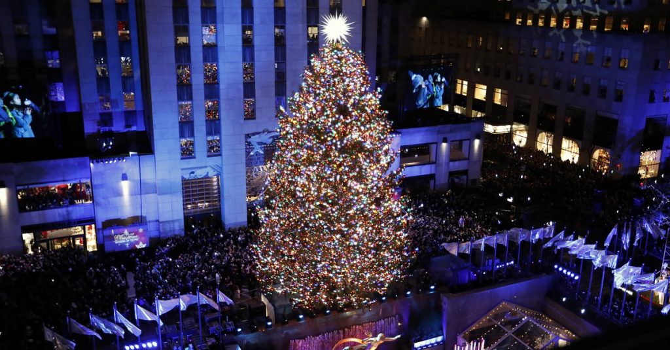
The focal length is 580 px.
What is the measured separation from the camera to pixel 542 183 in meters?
45.2

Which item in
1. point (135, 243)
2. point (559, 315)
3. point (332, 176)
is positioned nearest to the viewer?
point (332, 176)

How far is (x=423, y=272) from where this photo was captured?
29391 millimetres

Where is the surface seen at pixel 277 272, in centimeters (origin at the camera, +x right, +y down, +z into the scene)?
(-257, 433, 2589)

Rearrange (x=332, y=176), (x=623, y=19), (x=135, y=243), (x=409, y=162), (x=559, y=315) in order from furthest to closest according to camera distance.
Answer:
(x=623, y=19), (x=409, y=162), (x=135, y=243), (x=559, y=315), (x=332, y=176)

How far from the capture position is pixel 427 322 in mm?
28266

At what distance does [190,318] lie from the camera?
26.3m

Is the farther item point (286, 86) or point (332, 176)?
point (286, 86)

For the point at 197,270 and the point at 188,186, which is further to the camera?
the point at 188,186

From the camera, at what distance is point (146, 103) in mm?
40031

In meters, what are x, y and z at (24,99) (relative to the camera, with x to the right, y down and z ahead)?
(-20.48, -4.96, 38.47)

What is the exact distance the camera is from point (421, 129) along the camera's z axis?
4484 centimetres

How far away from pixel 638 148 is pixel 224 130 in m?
36.4

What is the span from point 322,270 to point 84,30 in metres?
24.7

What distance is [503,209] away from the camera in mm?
40844

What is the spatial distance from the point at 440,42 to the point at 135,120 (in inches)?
1693

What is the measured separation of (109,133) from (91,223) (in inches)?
258

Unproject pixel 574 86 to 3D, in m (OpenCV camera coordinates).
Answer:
(22.86, -8.42, 55.59)

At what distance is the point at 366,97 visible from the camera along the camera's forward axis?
23734 millimetres

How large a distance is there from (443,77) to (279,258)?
28730mm

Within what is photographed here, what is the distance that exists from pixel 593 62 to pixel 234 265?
40.2 m

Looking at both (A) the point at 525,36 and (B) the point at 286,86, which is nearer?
(B) the point at 286,86

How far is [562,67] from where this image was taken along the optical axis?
56844 mm
